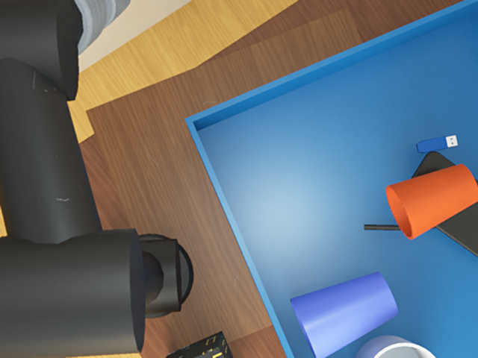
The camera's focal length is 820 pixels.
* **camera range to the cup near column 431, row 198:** 892 millimeters
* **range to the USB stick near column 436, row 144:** 958 millimeters
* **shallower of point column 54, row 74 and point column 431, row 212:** Point column 54, row 74
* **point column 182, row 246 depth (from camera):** 987 millimeters
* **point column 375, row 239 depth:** 986 millimeters
